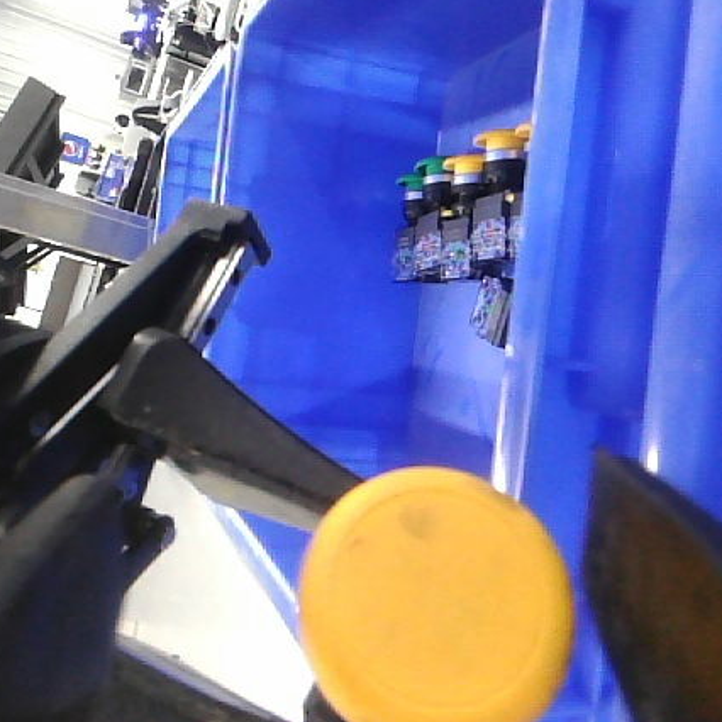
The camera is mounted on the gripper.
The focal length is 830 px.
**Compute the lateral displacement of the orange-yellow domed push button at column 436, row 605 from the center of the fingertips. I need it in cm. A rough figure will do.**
1 to the right

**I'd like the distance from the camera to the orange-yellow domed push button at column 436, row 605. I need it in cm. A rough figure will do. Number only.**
10

